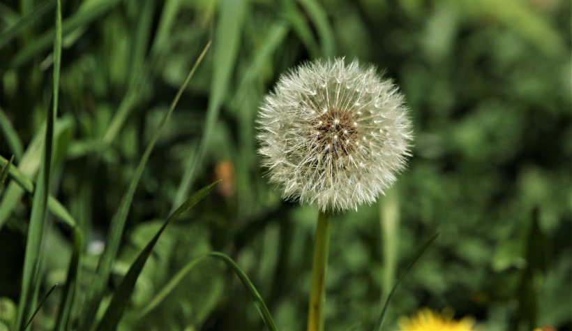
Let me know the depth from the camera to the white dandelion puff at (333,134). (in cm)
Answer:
17.3 cm
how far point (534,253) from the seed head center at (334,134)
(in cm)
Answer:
11.4 cm
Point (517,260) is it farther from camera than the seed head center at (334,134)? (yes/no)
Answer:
Yes
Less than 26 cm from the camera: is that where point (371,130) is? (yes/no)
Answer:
Yes
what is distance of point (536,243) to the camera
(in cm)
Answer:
23.9 cm
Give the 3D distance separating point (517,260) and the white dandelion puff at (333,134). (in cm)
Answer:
12.6 cm
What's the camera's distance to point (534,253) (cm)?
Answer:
23.9 cm
